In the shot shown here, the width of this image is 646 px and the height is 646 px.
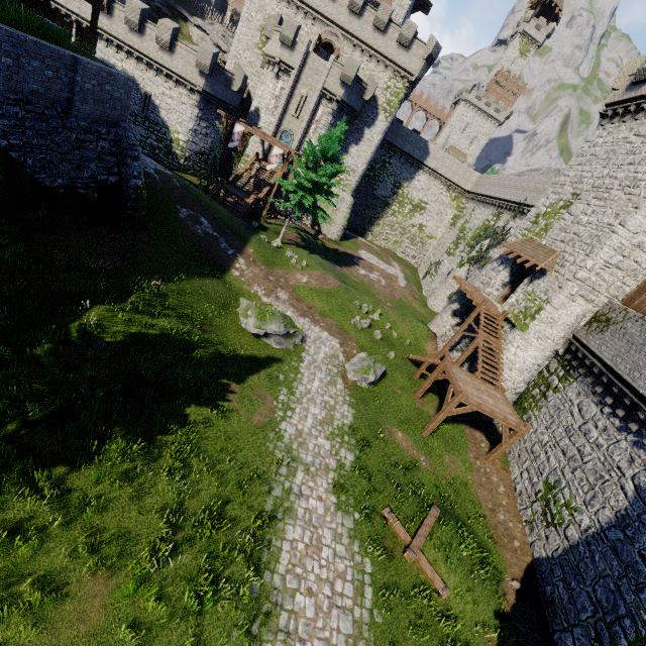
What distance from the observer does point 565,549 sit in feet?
40.2

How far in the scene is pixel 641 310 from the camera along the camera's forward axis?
53.5 ft

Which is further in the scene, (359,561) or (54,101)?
(54,101)

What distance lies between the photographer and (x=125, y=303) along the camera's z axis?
12922 mm

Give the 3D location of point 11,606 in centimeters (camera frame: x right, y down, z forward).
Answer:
(-596, 542, 618)

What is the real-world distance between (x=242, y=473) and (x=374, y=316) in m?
17.5

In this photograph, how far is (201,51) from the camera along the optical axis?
29.8 metres

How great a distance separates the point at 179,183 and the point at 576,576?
29780 millimetres

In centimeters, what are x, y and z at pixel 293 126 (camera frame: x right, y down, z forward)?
(-333, -2194, 3609)

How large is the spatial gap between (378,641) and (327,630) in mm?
1541

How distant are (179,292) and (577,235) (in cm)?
2273

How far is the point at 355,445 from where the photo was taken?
1419 cm

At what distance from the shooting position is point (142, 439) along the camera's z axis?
9961 mm

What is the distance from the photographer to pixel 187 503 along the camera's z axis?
9.12m

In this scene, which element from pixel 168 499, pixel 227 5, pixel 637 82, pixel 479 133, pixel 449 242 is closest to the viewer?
pixel 168 499

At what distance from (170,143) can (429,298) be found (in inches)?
1325

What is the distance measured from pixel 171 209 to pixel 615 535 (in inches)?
1030

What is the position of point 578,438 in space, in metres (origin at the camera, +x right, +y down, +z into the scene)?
(11.77, 5.31, 14.85)

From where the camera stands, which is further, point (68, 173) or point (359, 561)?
point (68, 173)

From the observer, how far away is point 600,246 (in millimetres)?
17391

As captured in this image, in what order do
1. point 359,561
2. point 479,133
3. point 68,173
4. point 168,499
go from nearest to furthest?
point 168,499 < point 359,561 < point 68,173 < point 479,133

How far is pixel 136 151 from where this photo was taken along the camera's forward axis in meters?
16.5
